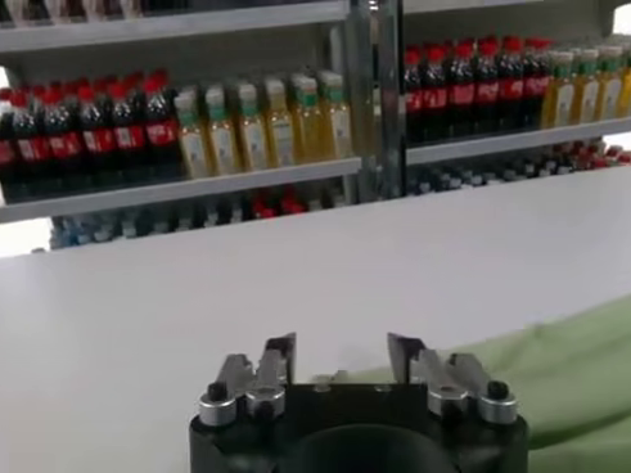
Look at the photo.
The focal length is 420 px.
From the shirt at 626,360 to the spot at 233,103 it is 976 millimeters.
The distance between the lens and the shirt at 626,360 is 262 millimeters.
The depth of the spot at 161,374 is 296 millimeters.
In this photo, of the spot at 545,63 and the spot at 447,334, the more distant one is the spot at 545,63.
From the viewpoint of this photo, the spot at 464,184 is 1185 millimeters away.
